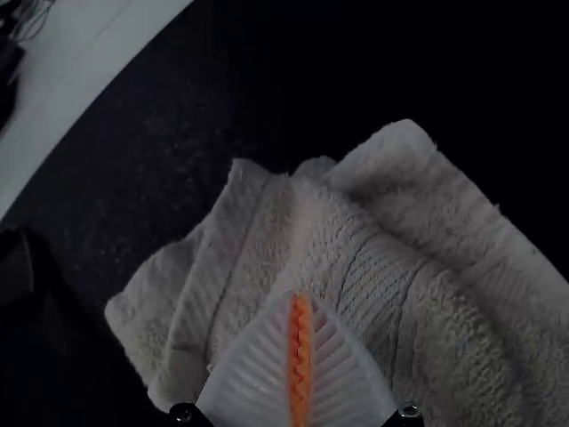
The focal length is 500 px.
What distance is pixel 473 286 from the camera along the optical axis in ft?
0.494

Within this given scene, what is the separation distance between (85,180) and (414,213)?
0.871 feet

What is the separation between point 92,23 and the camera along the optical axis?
57.1cm

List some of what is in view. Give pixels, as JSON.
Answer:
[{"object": "creased towel", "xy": [453, 330]}]

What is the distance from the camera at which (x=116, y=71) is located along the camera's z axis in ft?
1.370

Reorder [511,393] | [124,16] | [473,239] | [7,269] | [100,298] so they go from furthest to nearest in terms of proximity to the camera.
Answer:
[124,16] > [7,269] > [100,298] > [473,239] > [511,393]

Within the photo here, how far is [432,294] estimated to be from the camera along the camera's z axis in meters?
0.133

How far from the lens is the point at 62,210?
0.343m

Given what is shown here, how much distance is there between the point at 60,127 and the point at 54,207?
122 millimetres

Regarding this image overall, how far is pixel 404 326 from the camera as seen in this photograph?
0.134 m

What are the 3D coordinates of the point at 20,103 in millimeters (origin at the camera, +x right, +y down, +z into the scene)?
(-401, -176, 601)

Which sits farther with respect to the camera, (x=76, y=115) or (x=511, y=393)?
(x=76, y=115)

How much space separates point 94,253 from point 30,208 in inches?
5.74

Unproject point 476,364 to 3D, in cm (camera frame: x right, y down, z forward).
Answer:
(5.2, 3.9, 12.2)

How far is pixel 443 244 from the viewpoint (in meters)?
0.162

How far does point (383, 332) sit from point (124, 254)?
186 mm

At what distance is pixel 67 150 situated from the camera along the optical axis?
389 mm
